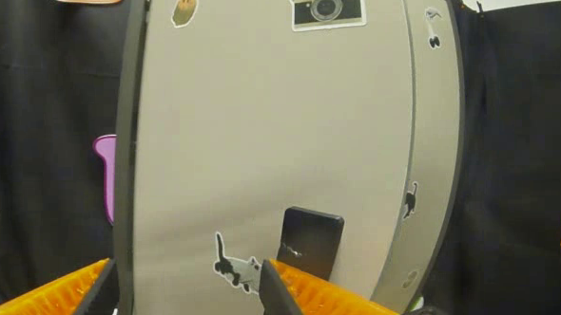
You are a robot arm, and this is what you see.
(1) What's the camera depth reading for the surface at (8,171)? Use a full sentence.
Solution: The camera's distance to the surface at (8,171) comes out to 46.8 cm.
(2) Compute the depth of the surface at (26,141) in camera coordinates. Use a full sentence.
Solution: The image puts the surface at (26,141) at a depth of 48.9 cm.
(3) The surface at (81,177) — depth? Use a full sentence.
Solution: The surface at (81,177) appears at a camera distance of 57.0 cm.
